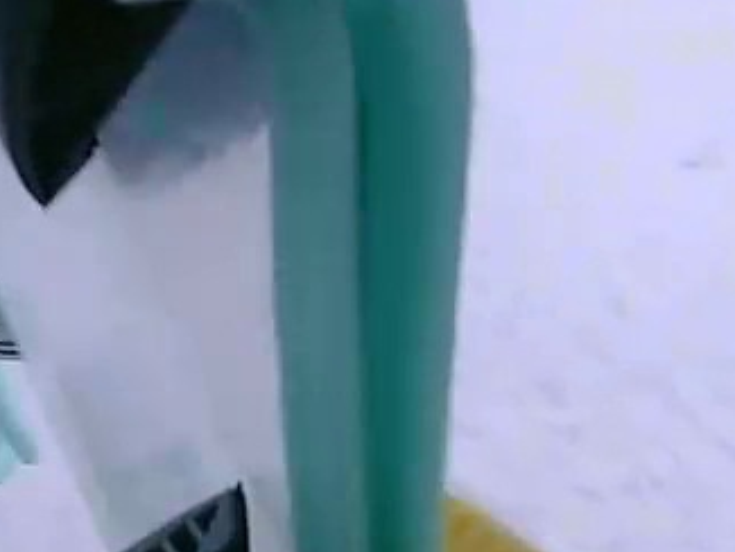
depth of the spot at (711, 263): 16.4 inches.
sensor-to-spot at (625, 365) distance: 14.6 inches.
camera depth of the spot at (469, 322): 15.2 inches.
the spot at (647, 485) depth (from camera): 13.0 inches.
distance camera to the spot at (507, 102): 19.9 inches.
